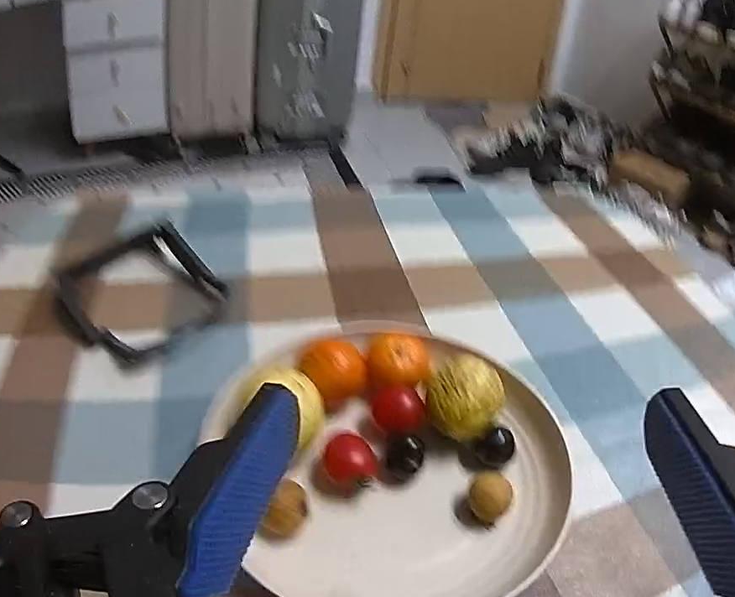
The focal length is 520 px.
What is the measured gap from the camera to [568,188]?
143.8cm

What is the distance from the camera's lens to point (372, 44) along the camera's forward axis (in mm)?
2044

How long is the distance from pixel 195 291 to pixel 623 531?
343mm

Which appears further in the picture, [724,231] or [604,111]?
[604,111]

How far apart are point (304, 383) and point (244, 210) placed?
0.281 meters

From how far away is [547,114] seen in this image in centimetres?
207.6

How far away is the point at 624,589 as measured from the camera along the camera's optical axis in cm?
21.4

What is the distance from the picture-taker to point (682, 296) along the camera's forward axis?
42.4 cm

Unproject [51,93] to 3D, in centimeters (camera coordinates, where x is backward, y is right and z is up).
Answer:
(-171.5, -135.0, 77.4)

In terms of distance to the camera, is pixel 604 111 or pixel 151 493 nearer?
pixel 151 493

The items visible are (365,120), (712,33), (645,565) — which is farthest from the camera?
(365,120)

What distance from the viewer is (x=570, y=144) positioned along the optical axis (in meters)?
1.922

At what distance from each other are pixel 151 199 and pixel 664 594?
549mm

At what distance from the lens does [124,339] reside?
348 millimetres

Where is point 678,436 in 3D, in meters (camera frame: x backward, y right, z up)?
(-0.089, 0.061, -0.030)

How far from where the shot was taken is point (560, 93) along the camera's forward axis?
7.837 feet

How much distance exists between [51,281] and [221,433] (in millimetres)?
246

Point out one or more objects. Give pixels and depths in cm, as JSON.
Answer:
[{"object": "checked cloth", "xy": [536, 262], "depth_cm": 45.8}, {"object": "round beige plate", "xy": [402, 589], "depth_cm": 22.0}]
